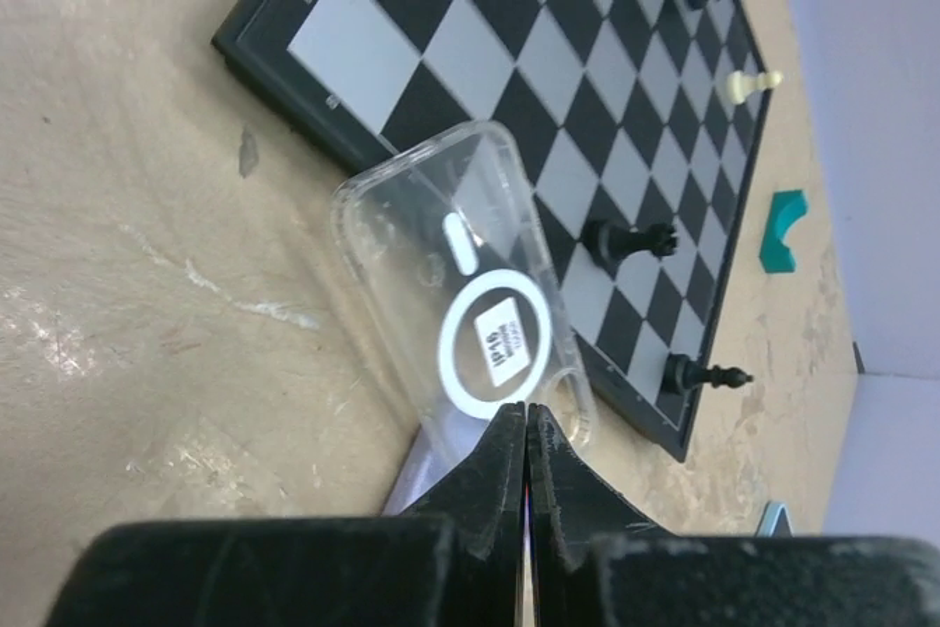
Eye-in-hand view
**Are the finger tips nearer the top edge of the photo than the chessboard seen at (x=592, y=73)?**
No

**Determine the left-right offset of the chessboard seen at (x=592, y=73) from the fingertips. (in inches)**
Right 1.2 in

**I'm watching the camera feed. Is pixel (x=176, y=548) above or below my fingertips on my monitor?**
Below

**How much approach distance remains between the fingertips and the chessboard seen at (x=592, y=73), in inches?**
8.1 in

